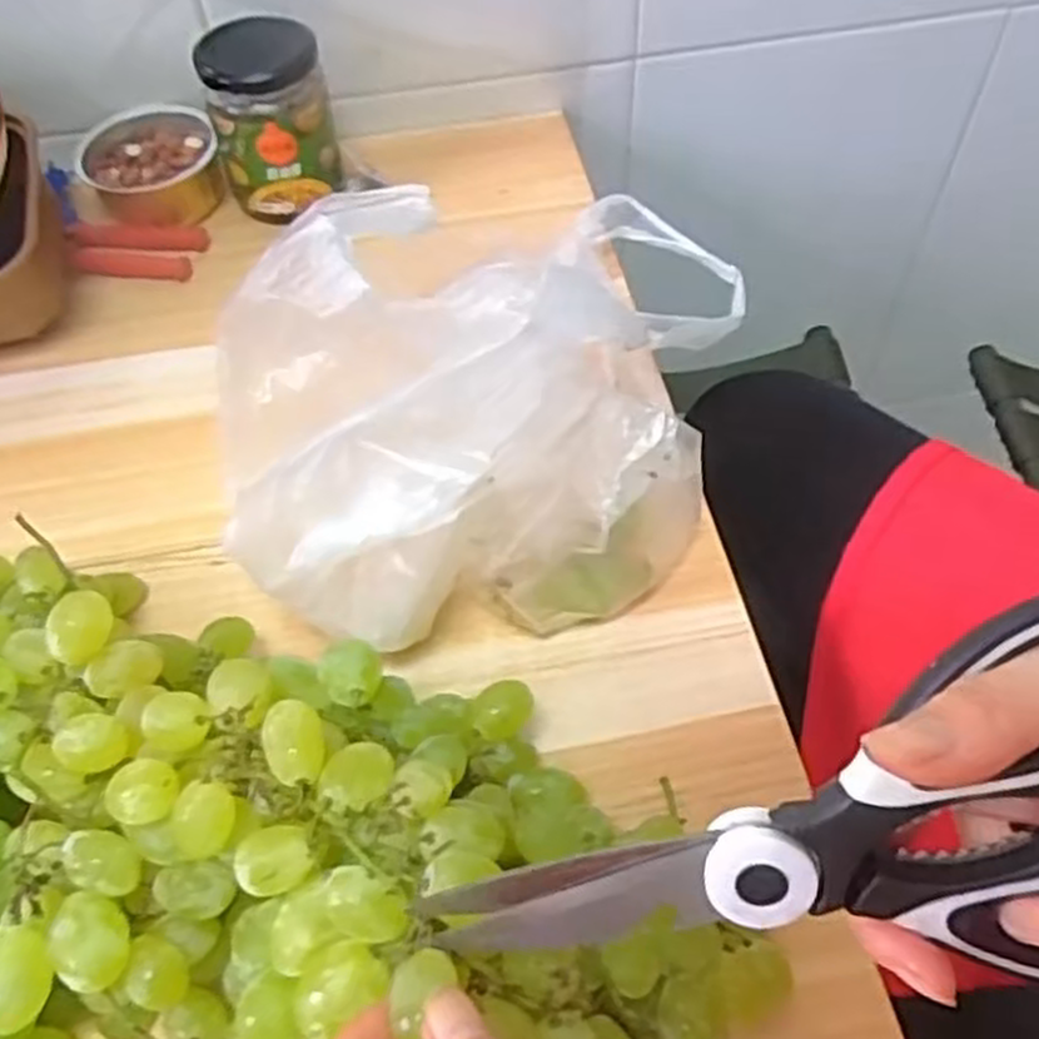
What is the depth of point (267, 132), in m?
0.518
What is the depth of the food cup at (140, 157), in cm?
57.9
